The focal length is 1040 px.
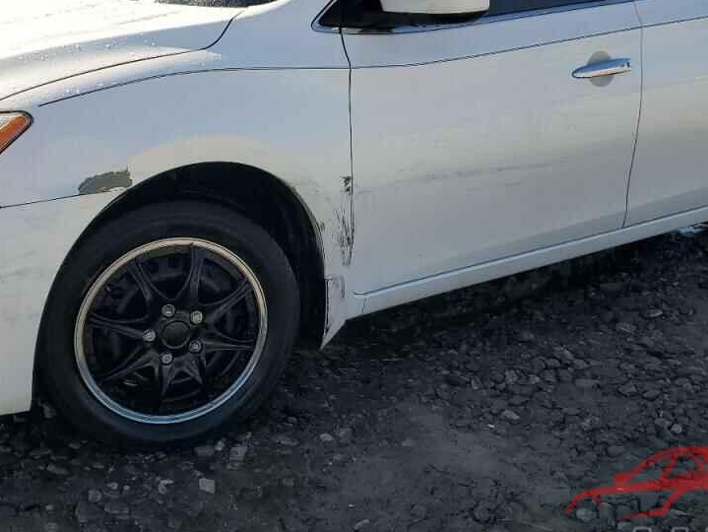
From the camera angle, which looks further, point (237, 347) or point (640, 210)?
point (640, 210)

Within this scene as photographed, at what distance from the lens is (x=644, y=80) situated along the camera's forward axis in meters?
3.70

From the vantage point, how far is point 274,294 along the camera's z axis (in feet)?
9.68

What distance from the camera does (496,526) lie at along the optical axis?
276 centimetres

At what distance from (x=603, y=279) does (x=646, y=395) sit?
1.08m

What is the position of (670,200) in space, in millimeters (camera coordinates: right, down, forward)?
(1219, -256, 4072)

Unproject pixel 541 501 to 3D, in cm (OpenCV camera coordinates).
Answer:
(50, 63, 288)

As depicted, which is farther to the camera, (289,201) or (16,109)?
(289,201)

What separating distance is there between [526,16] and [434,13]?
0.59 metres

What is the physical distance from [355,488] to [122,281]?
2.78 ft

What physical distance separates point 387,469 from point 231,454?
44 cm

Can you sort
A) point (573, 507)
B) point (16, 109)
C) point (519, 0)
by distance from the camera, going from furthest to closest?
point (519, 0) > point (573, 507) > point (16, 109)

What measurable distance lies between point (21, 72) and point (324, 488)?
4.46 ft

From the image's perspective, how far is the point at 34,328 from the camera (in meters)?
2.54

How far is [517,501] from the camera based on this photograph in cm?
287

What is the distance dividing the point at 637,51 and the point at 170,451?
2.12 meters

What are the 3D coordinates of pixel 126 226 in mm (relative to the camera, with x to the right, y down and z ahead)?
(-583, -102, 2636)

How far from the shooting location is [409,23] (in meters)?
3.05

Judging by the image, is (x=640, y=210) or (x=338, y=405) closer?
(x=338, y=405)

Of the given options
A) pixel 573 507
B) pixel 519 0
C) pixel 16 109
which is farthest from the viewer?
pixel 519 0

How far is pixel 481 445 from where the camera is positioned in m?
3.15

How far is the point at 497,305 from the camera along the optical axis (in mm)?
4177

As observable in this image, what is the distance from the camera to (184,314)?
2843 mm
